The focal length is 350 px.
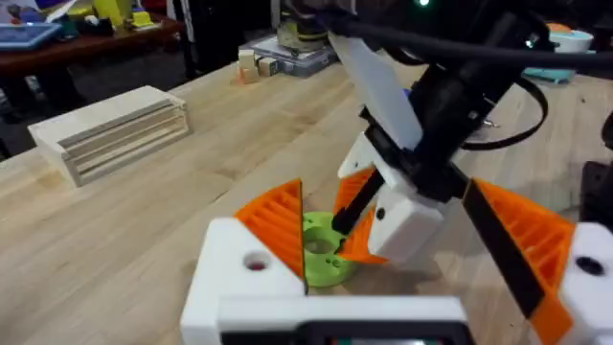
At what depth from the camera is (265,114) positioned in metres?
0.614

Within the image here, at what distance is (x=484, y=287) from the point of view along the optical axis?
33.4cm

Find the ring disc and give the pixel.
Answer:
(321,251)

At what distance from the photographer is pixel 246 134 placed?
1.839ft

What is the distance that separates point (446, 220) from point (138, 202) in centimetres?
37.2

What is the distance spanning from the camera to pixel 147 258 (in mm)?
363

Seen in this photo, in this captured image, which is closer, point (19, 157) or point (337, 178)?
point (337, 178)

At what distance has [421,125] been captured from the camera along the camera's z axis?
25.6cm

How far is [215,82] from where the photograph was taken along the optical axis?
72.7 cm

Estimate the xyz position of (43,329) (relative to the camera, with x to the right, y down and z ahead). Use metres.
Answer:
(-0.226, 0.133, 0.303)

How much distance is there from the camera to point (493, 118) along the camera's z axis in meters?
0.602

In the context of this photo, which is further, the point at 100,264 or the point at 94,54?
the point at 94,54

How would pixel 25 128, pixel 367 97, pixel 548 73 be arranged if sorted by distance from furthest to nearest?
1. pixel 25 128
2. pixel 548 73
3. pixel 367 97

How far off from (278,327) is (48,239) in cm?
38.2

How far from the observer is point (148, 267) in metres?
0.353

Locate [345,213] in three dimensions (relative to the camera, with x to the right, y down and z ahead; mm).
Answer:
(38, 34, 320)

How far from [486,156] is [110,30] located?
4.564ft

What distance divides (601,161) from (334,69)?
50.7 centimetres
